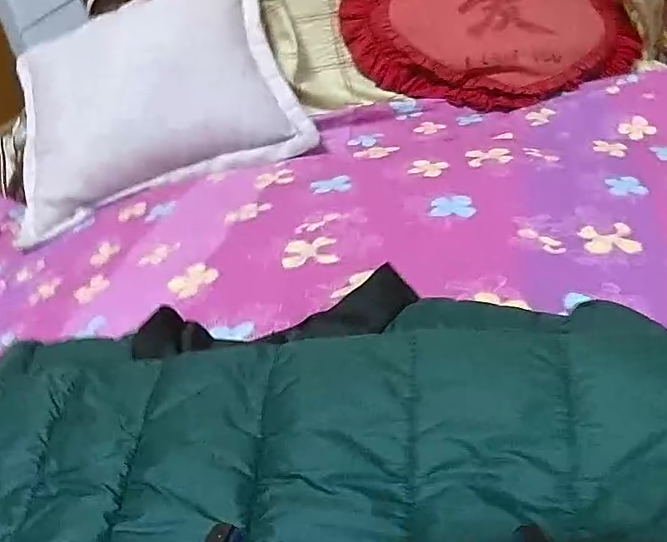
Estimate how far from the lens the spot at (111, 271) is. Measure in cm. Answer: 46.9 centimetres
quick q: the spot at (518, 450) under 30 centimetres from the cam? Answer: yes
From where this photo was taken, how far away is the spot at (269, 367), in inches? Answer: 7.3 inches
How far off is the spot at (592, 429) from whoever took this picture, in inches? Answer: 5.3 inches
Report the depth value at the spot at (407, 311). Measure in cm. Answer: 25.7 centimetres
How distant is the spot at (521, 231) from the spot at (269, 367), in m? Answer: 0.243 metres
